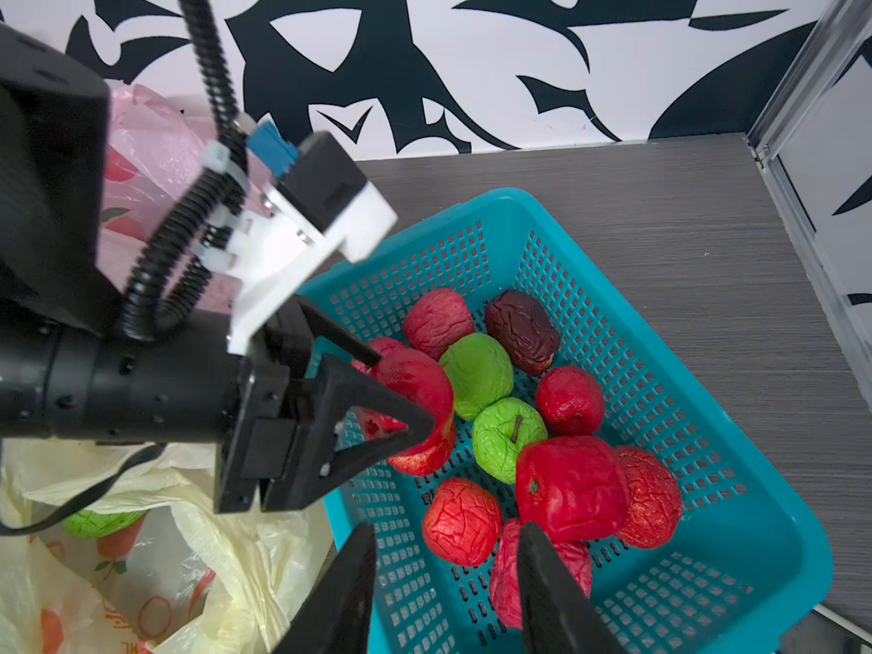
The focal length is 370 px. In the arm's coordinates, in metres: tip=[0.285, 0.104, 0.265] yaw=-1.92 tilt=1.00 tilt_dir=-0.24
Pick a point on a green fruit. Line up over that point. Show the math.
Green fruit: at (477, 364)
Going straight down, the gripper lands at: (501, 552)
Gap right in the image ≈ -0.013 m
Gap up in the image ≈ 0.129 m
Image right, in the arm's axes = (cos(yaw), sin(yaw)) = (cos(-1.92), sin(-1.92)) = (-0.342, -0.940)
Image up, in the arm's axes = (-sin(yaw), cos(yaw)) = (0.940, -0.342)
Move = gap right × image right + gap up × image up = -0.013 × (-0.342, -0.940) + 0.129 × (0.940, -0.342) = (0.126, -0.032) m
Goal = tip + move = (0.285, 0.104) + (0.126, -0.032) = (0.411, 0.072) m
Length of the move = √(0.126² + (-0.032)²) = 0.130 m
Already lined up (within 0.02 m)? 0.130 ≥ 0.02, so no
